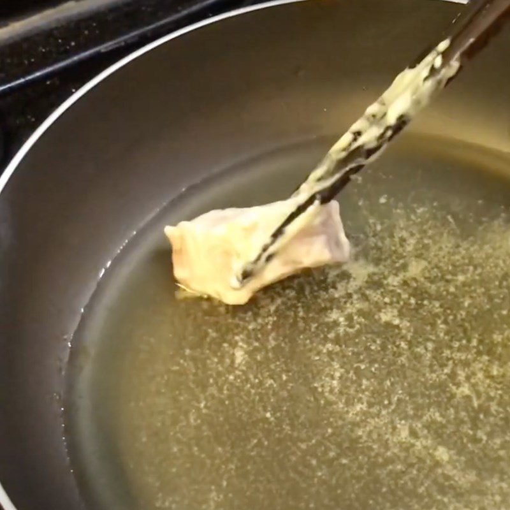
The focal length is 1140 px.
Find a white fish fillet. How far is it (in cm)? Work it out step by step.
Location: (243, 240)
Endpoints: (172, 261), (344, 233)
Apparent span = √((344 − 172)² + (261 − 233)²) = 174 px
Real span ≈ 7.0 cm
Depth = focal length × real span / apparent span = 1140 × 7.0 / 174 = 45.9 cm
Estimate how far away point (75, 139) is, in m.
0.473
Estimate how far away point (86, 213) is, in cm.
48.4
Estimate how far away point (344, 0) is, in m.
0.495
